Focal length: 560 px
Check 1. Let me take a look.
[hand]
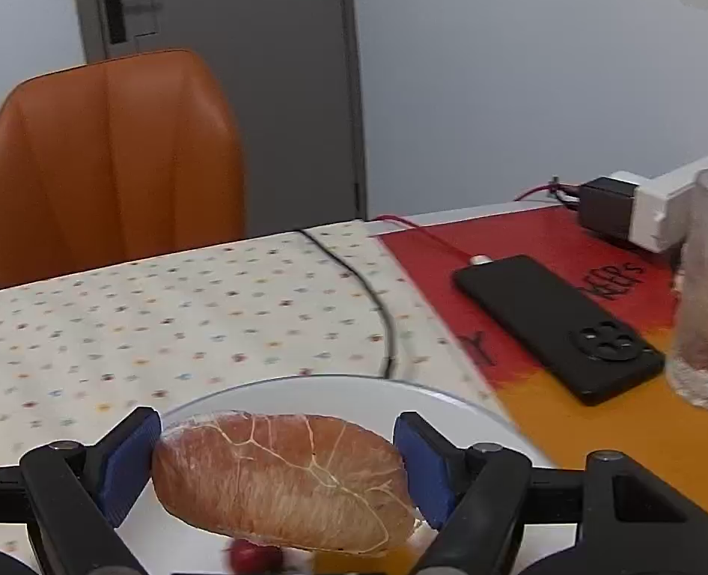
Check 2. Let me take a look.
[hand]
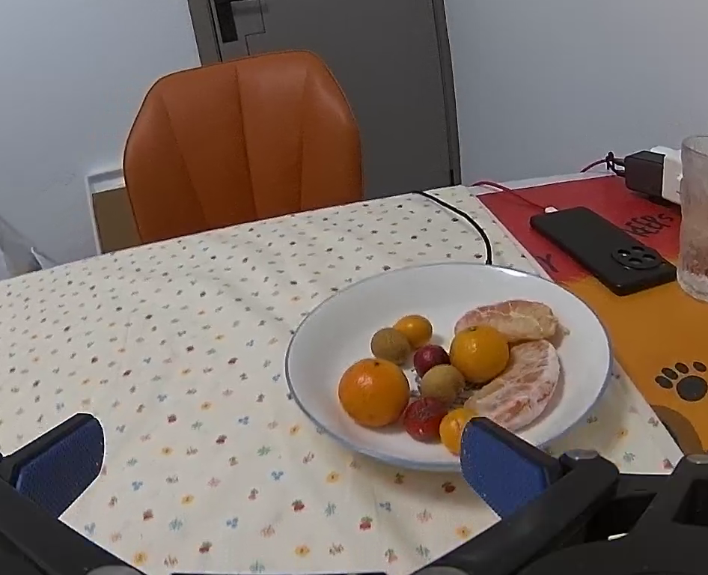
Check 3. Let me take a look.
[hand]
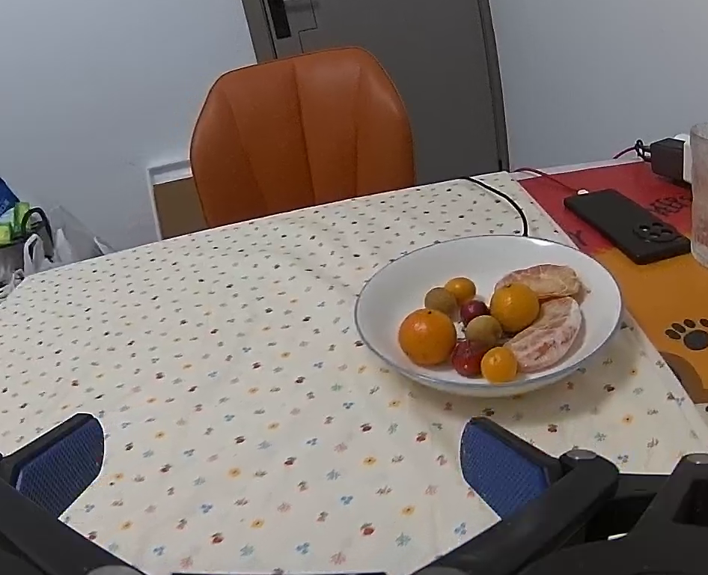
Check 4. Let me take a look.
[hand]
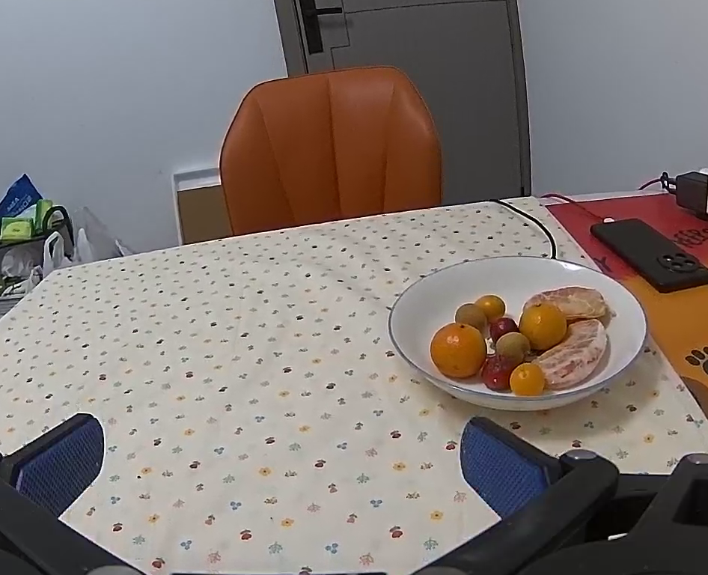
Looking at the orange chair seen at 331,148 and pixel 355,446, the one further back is the orange chair seen at 331,148.
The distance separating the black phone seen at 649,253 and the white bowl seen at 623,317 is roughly 179 millimeters.
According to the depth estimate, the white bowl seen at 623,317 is 417 millimeters from the camera.
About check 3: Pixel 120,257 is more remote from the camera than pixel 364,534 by 427 millimeters.
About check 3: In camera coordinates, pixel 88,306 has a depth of 606 millimeters.
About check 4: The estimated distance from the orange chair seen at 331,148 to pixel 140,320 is 752 millimeters.
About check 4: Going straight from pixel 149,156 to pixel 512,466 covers 2174 millimeters.
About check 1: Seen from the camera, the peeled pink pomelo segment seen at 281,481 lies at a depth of 112 millimeters.
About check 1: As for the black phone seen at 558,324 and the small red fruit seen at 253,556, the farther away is the black phone.
